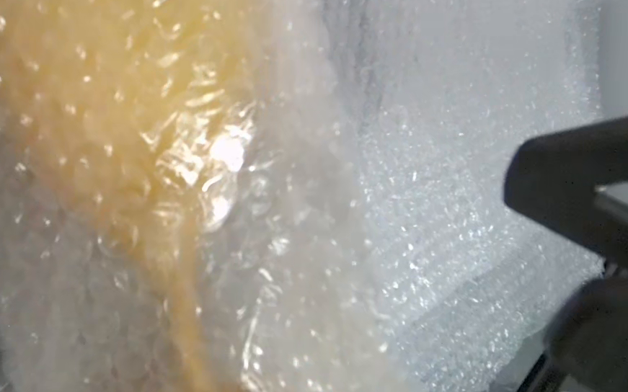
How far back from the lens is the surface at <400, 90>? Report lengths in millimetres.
297 millimetres

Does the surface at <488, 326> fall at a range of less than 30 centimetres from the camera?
No

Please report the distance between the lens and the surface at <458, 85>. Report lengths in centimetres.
34.8 centimetres

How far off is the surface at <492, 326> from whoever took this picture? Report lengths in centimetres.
37.4 centimetres

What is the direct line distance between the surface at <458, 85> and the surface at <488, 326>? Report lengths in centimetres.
14.9 centimetres

